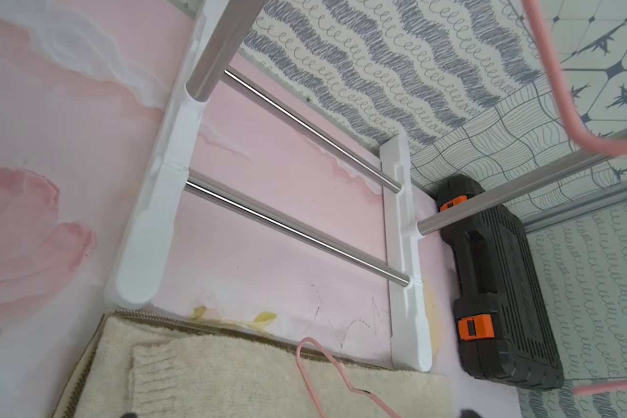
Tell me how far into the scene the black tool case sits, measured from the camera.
Depth: 546 millimeters.
